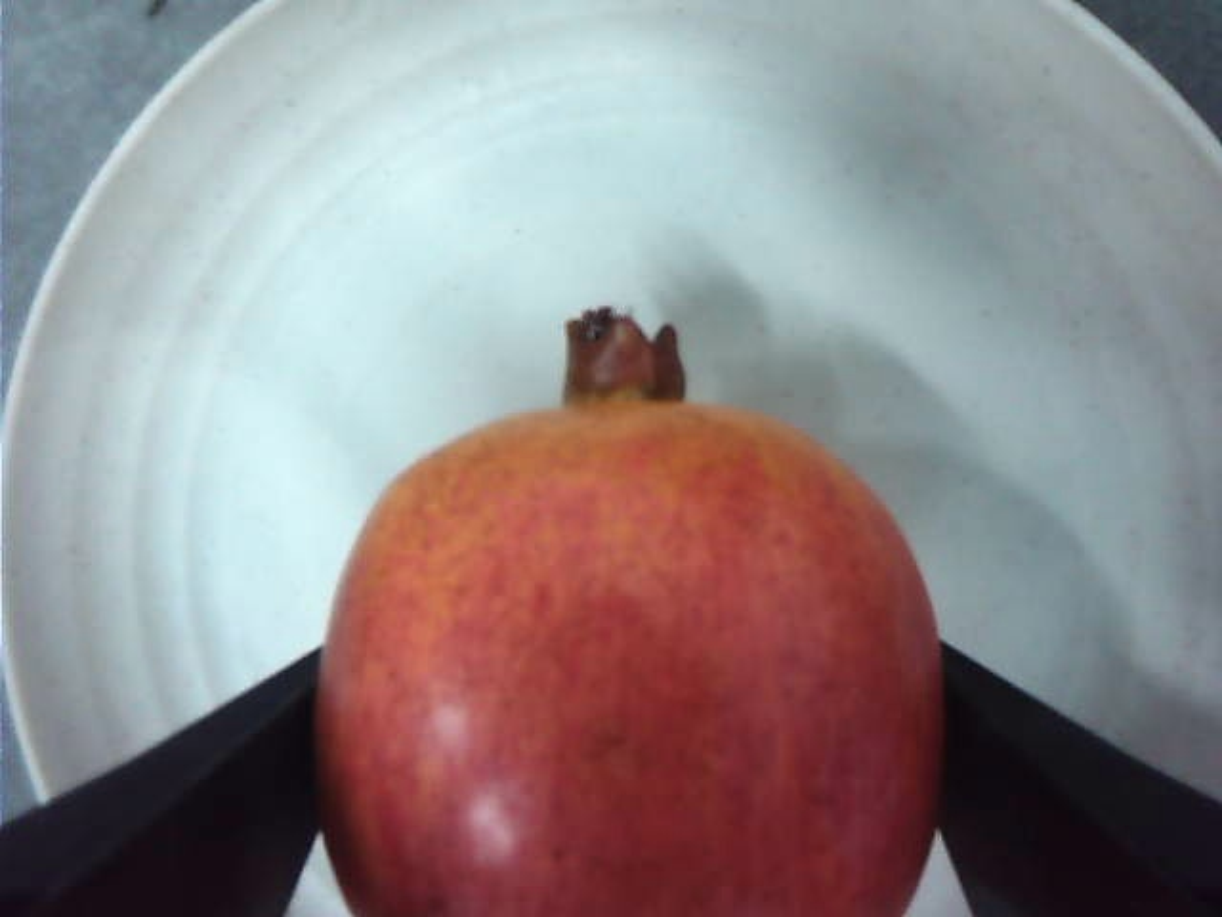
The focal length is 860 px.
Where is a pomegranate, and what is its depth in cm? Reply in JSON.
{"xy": [631, 650], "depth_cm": 7.6}
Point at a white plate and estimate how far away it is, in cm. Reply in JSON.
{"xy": [231, 287], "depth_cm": 15.1}
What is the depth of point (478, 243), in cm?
15.1
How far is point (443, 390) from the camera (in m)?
0.153
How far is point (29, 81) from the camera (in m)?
0.166
